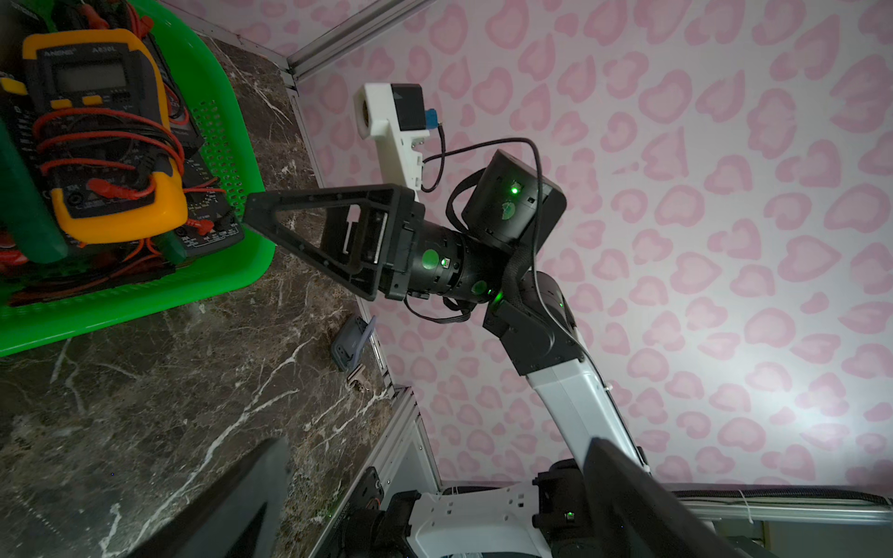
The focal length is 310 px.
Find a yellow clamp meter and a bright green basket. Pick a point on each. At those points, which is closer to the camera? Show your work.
Yellow clamp meter: at (109, 146), depth: about 21.4 cm
Bright green basket: at (237, 169), depth: about 35.8 cm
Depths: 21.4 < 35.8
Closer: yellow clamp meter
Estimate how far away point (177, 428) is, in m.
0.336
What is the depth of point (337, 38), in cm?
59.3
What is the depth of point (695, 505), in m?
0.640
